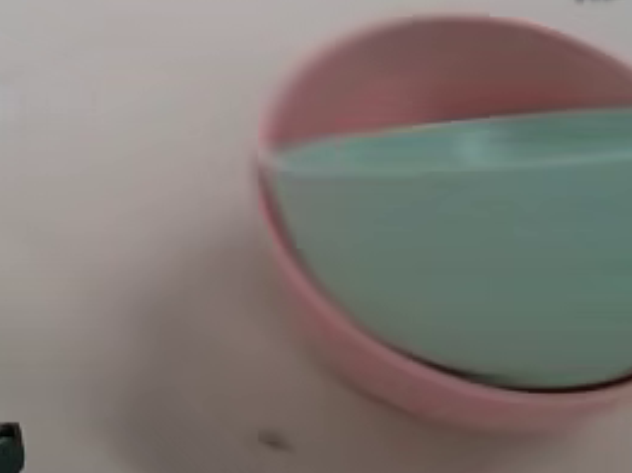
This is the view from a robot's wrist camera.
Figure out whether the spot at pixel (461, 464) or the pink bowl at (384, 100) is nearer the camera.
Should be the spot at pixel (461, 464).
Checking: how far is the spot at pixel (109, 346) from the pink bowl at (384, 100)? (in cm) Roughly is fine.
About 12 centimeters, straight-line.
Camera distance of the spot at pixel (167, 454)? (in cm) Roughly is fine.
Somewhere near 24 centimeters.
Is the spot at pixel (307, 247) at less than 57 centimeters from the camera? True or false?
true
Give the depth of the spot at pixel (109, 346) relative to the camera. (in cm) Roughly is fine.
28 centimeters.
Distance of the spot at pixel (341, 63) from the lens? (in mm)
The depth is 305 millimeters.
